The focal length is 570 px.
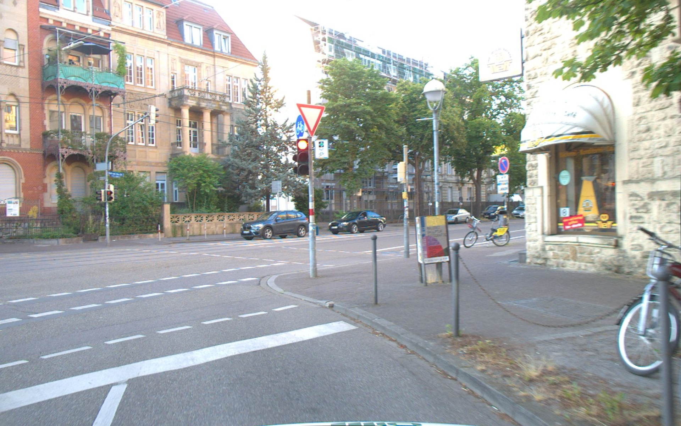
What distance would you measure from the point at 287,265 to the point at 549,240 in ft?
25.4

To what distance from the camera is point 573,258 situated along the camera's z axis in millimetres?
11551

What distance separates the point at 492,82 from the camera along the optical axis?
13413 millimetres

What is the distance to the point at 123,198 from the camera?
36673 mm

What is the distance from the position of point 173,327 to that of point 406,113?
44.5 meters

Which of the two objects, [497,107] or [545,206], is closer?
[545,206]

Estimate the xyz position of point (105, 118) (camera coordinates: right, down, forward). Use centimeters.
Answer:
(-1635, -594, 3896)

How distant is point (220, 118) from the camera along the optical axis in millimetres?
46983

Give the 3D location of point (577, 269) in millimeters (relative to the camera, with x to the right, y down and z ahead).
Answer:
(4632, 1146, 11482)

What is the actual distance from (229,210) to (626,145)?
35346 millimetres

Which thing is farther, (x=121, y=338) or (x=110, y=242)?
(x=110, y=242)

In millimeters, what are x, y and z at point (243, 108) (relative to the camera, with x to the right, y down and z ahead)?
(-8760, -8221, 48908)

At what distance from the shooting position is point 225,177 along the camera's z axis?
4176cm

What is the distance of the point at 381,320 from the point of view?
24.8 feet

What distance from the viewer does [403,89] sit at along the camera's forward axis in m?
52.0

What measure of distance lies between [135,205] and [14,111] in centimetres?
993

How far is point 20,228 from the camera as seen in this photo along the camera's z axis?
32.3 m

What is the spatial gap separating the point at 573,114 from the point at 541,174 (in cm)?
213

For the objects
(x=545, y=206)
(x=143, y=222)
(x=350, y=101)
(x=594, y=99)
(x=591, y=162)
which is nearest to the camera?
(x=594, y=99)

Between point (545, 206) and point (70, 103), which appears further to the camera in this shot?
point (70, 103)

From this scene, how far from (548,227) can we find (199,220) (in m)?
29.0

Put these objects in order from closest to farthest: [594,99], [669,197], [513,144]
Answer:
[669,197] < [594,99] < [513,144]

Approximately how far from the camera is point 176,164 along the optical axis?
1516 inches
